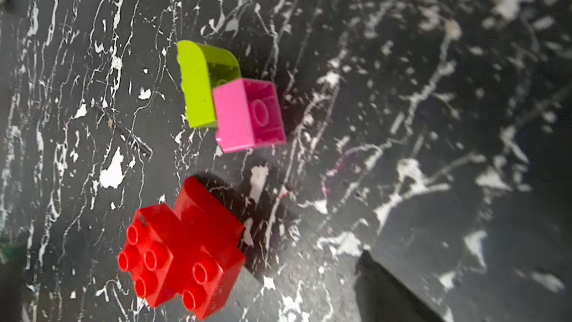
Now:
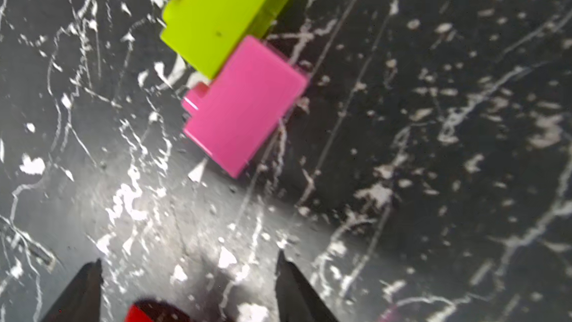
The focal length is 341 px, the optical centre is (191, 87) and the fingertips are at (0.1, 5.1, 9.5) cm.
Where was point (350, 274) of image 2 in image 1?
[316, 136]
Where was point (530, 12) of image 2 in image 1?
out of view
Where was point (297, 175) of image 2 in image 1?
[284, 74]
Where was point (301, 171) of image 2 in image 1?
[286, 71]
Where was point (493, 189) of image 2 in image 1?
[400, 63]
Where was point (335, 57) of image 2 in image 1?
out of view
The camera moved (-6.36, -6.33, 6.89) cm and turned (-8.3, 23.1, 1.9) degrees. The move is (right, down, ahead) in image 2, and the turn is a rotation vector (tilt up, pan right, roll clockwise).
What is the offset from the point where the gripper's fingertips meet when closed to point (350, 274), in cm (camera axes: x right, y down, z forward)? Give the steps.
Same point in image 1: (316, 136)
Lens distortion: small
Without the rotation = (316, 136) rotated by (8.3, -23.1, -1.9) degrees = (173, 83)
Disparity in y = 83 - 274 = -191 px
Pixels from centre = 83 - 87 = -4 px
Depth = (focal length * move down - pixels from centre * move ahead) / disparity = (341 * (-6.33) - (-4) * 6.89) / (-191) = (-2158.53 - (-27.56)) / (-191) = -2130.97 / (-191) = 11.2 cm
Right of the camera ~ 5.2 cm
Down from the camera ~ 5.7 cm
From the fingertips = (right, down, depth) - fingertips = (5.2, 5.7, 11.2) - (0.1, 5.1, 9.5) = (5.1, 0.6, 1.7) cm
Between the fingers? no
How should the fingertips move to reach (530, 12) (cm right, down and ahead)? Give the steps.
Same point in image 1: out of view, so can't triangulate
Estimated depth ~ 9.5 cm
Right of the camera = (x - centre x) * depth / focal length = (530 - 191) * 9.5 / 341 = 9.4 cm
Down from the camera = (y - centre y) * depth / focal length = (12 - 87) * 9.5 / 341 = -2.1 cm
From the fingertips = (right, down, depth) - fingertips = (9.4, -2.1, 9.5) - (0.1, 5.1, 9.5) = (9.3, -7.2, 0.0) cm
Between the fingers? no
